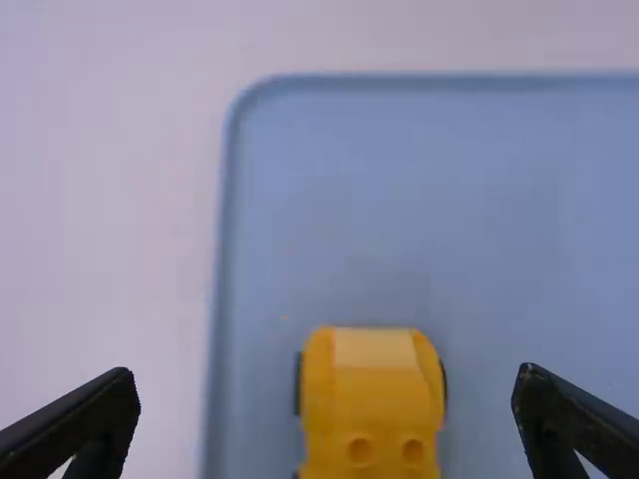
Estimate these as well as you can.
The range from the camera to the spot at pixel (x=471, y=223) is 20 cm.
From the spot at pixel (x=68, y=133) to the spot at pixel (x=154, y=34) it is 8 cm.
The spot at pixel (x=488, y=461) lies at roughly 17 cm from the camera.
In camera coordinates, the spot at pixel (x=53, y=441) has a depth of 7 cm.
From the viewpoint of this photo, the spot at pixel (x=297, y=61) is 24 cm away.
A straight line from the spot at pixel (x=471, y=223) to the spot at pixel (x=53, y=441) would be 19 cm long.
